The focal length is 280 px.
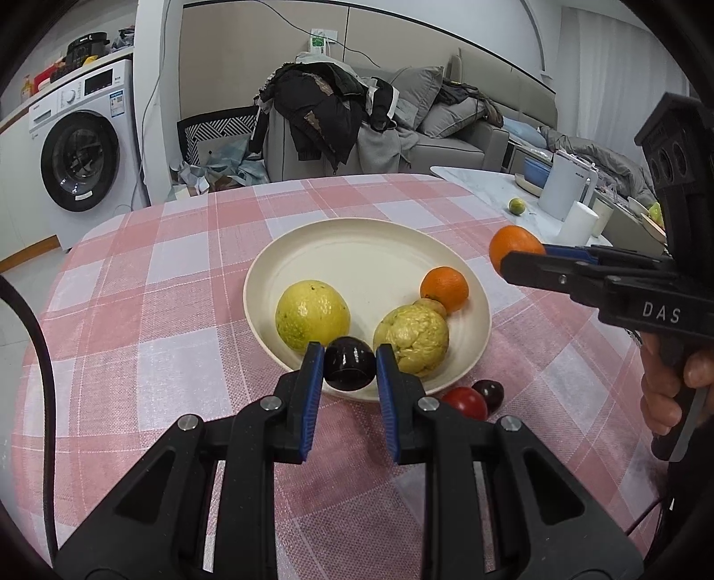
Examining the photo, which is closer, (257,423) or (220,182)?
(257,423)

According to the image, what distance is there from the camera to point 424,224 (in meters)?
0.34

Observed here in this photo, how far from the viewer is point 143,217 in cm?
30.8

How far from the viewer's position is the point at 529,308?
24.3 cm

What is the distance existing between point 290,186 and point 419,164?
39.47 inches

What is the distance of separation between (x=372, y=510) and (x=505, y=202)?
0.84 metres

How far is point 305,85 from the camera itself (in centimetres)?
81.7

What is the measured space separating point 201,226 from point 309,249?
0.15 m

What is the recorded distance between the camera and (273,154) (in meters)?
1.14

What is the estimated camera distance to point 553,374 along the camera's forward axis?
183 mm

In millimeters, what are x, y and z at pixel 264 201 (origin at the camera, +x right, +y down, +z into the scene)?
(-118, -108, 355)

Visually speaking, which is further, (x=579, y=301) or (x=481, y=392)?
(x=481, y=392)

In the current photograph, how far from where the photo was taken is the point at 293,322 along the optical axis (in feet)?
0.51

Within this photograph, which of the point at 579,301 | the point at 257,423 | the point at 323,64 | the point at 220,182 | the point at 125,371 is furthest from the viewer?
the point at 220,182

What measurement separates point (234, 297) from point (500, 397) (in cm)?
22.0

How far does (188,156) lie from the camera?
4.371 ft

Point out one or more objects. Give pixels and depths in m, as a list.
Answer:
- dark cherry-like fruit [490, 393]: 0.151 m
- bumpy yellow fruit [413, 336]: 0.148 m
- cream plate [473, 286]: 0.225 m
- red tomato [465, 402]: 0.137 m
- small orange [445, 288]: 0.203 m
- dark plum [349, 369]: 0.111 m

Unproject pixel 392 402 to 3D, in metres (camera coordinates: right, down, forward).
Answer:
(0.013, 0.038, 0.080)
